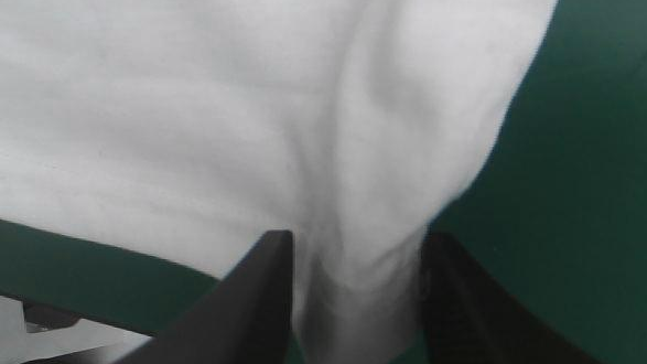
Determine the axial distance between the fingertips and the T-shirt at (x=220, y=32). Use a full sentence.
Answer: In the gripper's forward direction, the gap from the tips to the T-shirt at (x=220, y=32) measures 1.7cm.
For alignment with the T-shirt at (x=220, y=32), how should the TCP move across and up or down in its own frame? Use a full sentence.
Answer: To line the gripper up with the T-shirt at (x=220, y=32) in its own frame, it should move 3.0cm to the left and 5.0cm up.
